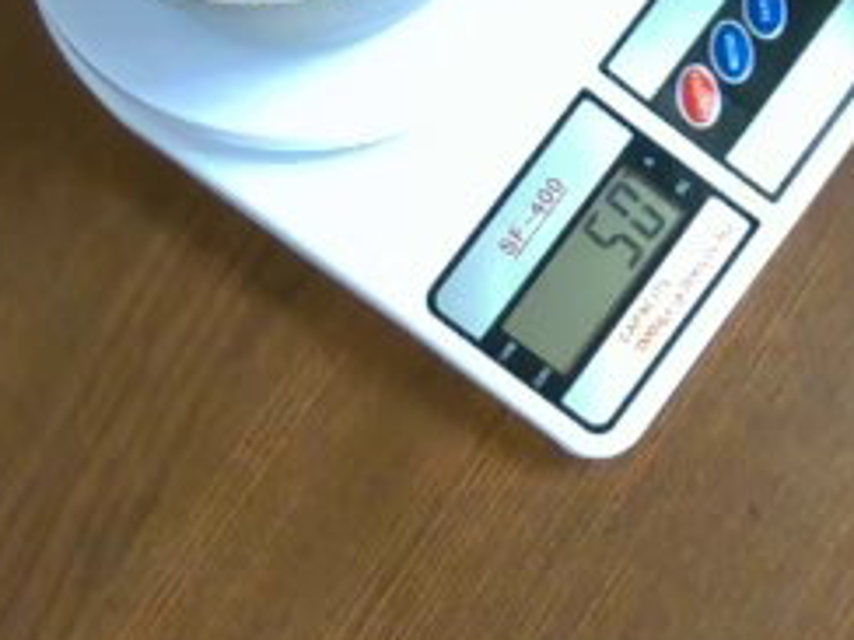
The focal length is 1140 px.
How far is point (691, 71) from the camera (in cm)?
28.6
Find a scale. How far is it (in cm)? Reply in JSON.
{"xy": [540, 166], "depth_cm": 28.2}
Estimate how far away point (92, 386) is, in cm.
29.9
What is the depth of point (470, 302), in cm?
27.9
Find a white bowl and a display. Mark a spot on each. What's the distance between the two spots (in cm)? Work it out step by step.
White bowl: at (362, 8), depth ~ 23.9 cm
Display: at (628, 229), depth ~ 28.3 cm
Gap across the image ~ 7.2 cm
Depth gap = 28.3 - 23.9 = 4.4 cm
Total distance = sqrt(gap across the image**2 + depth gap**2) = sqrt(7.2**2 + 4.4**2) = 8.4 cm
